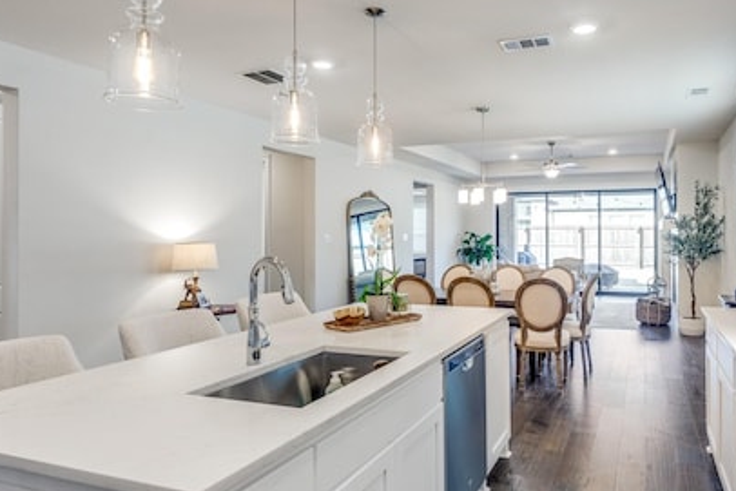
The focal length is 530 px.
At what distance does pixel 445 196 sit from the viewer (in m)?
10.9

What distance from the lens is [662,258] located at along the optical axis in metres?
9.82

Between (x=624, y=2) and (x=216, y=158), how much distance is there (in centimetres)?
406

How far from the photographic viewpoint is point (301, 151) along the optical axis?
6.66m

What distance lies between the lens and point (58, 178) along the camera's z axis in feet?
13.8

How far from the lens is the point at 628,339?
6.42m

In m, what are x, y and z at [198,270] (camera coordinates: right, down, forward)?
(-1.49, 0.22, 5.14)

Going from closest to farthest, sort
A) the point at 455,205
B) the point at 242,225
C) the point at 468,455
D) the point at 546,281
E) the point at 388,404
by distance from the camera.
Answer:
the point at 388,404
the point at 468,455
the point at 546,281
the point at 242,225
the point at 455,205

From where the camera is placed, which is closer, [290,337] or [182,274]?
[290,337]

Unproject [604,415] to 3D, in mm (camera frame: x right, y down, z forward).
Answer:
(1790, 1287, 3834)

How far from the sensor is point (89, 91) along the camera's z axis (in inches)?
173

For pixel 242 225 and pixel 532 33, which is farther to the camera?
pixel 242 225

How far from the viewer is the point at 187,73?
4.43 meters

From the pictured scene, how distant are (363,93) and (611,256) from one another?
844cm

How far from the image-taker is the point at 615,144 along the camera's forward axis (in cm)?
828

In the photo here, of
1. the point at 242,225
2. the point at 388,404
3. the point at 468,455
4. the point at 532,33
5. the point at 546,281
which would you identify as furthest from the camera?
the point at 242,225

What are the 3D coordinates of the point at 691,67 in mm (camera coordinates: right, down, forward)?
(2489, -1369, 3717)

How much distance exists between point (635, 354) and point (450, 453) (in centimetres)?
424

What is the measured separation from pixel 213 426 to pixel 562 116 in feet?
16.9

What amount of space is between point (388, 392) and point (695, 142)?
6.75 m

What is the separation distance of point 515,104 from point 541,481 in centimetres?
350

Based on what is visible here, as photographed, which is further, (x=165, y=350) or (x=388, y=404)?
(x=165, y=350)

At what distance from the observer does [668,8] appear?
2.76 metres
